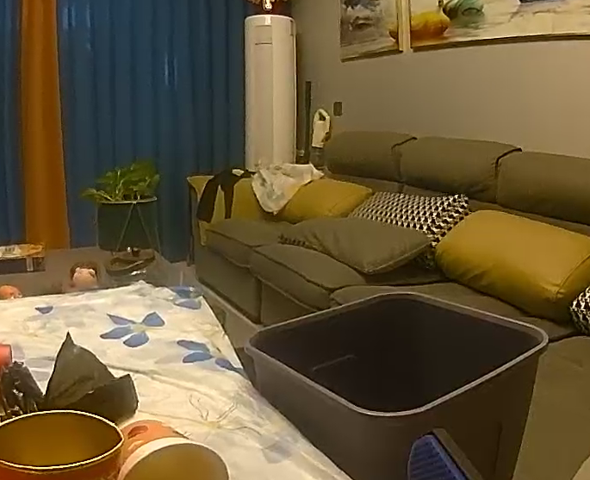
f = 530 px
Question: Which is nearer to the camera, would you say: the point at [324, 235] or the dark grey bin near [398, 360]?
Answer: Should be the dark grey bin near [398, 360].

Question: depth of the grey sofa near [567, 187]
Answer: Roughly 1.81 meters from the viewpoint.

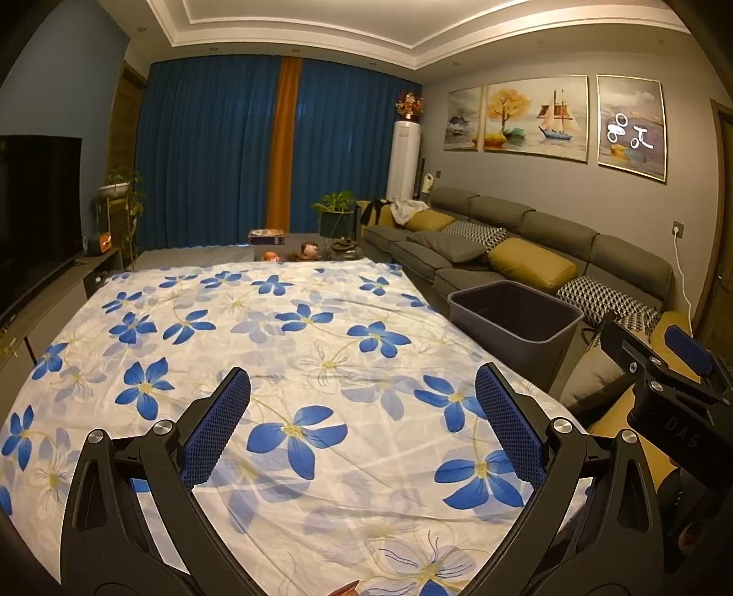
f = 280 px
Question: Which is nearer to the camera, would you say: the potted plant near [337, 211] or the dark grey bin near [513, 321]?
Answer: Should be the dark grey bin.

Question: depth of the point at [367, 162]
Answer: Roughly 3.35 meters from the viewpoint.

